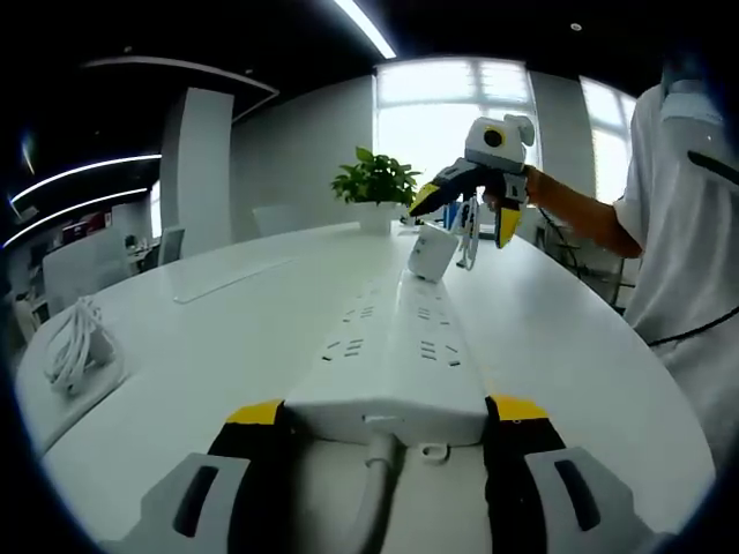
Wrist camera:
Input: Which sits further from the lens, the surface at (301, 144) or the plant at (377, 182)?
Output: the surface at (301, 144)
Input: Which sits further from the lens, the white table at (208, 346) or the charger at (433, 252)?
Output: the charger
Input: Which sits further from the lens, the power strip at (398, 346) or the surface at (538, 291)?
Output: the surface at (538, 291)
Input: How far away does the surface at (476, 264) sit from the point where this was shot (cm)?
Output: 41.8 cm
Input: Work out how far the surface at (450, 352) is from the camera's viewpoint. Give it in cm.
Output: 12.1 cm
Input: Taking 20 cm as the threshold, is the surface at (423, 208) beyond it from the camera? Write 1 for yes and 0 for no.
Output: 1
